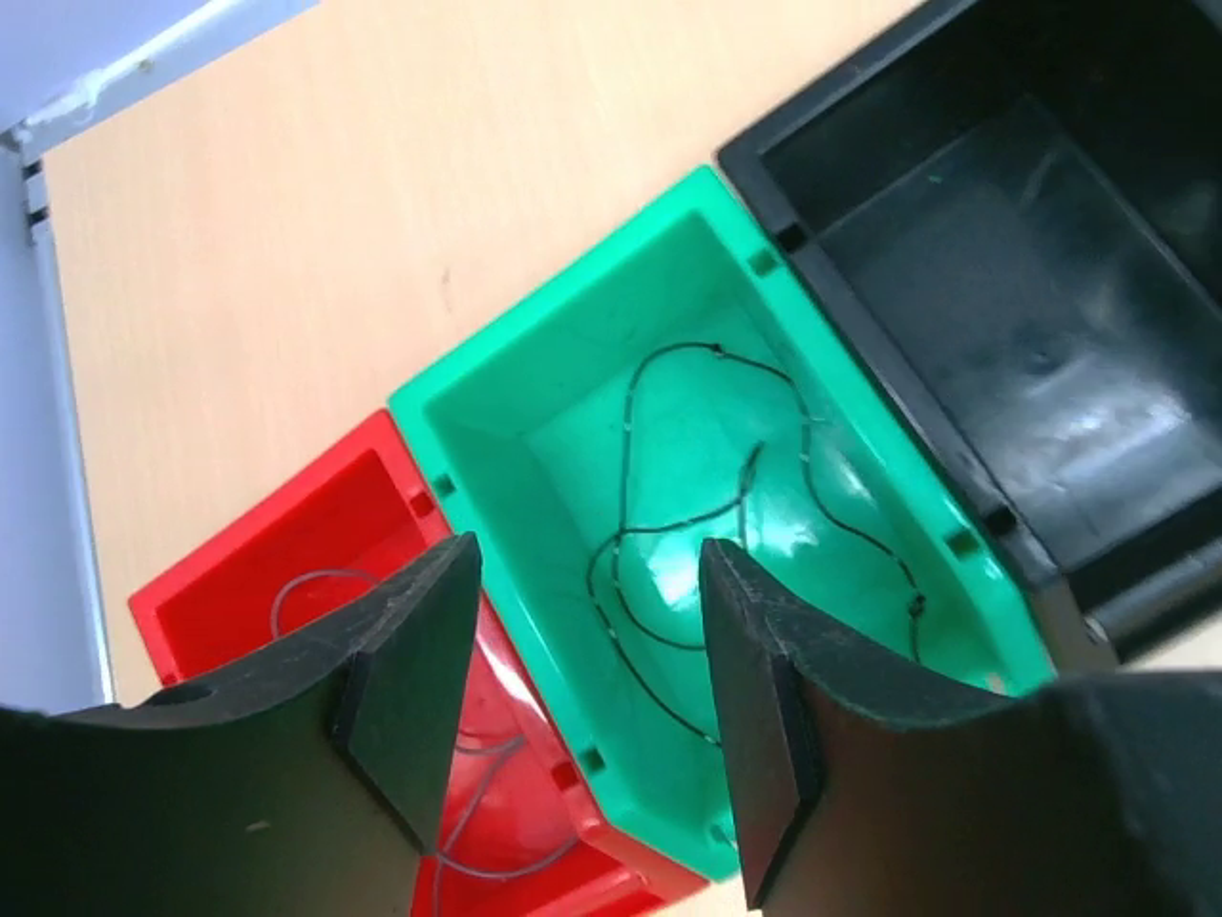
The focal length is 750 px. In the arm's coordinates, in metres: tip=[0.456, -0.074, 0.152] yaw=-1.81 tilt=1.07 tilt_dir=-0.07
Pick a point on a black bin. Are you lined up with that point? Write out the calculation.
Black bin: pixel (993, 211)
Where the gripper would land if lowered straight down: (712, 564)
Error right in the image ≈ 0.104 m
Error up in the image ≈ 0.119 m
Image right, in the arm's axes = (cos(yaw), sin(yaw)) = (cos(-1.81), sin(-1.81)) = (-0.237, -0.972)
Image up, in the arm's axes = (-sin(yaw), cos(yaw)) = (0.972, -0.237)
Move = error right × image right + error up × image up = 0.104 × (-0.237, -0.972) + 0.119 × (0.972, -0.237) = (0.091, -0.129) m
Goal = tip + move = (0.456, -0.074) + (0.091, -0.129) = (0.547, -0.203) m
Distance to move = √(0.091² + (-0.129)²) = 0.158 m
Lined up (within 0.02 m)? 0.158 ≥ 0.02, so no
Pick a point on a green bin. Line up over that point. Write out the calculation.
Green bin: pixel (573, 287)
Where the gripper would land if lowered straight down: (712, 564)
Error right in the image ≈ -0.024 m
Error up in the image ≈ 0.080 m
Image right, in the arm's axes = (cos(yaw), sin(yaw)) = (cos(-1.81), sin(-1.81)) = (-0.237, -0.972)
Image up, in the arm's axes = (-sin(yaw), cos(yaw)) = (0.972, -0.237)
Move = error right × image right + error up × image up = -0.024 × (-0.237, -0.972) + 0.080 × (0.972, -0.237) = (0.083, 0.004) m
Goal = tip + move = (0.456, -0.074) + (0.083, 0.004) = (0.539, -0.070) m
Distance to move = √(0.083² + 0.004²) = 0.083 m
Lined up before moving (within 0.02 m)? 0.083 ≥ 0.02, so no
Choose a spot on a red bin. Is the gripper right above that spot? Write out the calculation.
Red bin: pixel (249, 593)
Where the gripper would land if lowered straight down: (712, 564)
Error right in the image ≈ -0.160 m
Error up in the image ≈ -0.008 m
Image right, in the arm's axes = (cos(yaw), sin(yaw)) = (cos(-1.81), sin(-1.81)) = (-0.237, -0.972)
Image up, in the arm's axes = (-sin(yaw), cos(yaw)) = (0.972, -0.237)
Move = error right × image right + error up × image up = -0.160 × (-0.237, -0.972) + (-0.008) × (0.972, -0.237) = (0.030, 0.157) m
Goal = tip + move = (0.456, -0.074) + (0.030, 0.157) = (0.486, 0.083) m
Distance to move = √(0.030² + 0.157²) = 0.160 m
Lined up (within 0.02 m)? 0.160 ≥ 0.02, so no
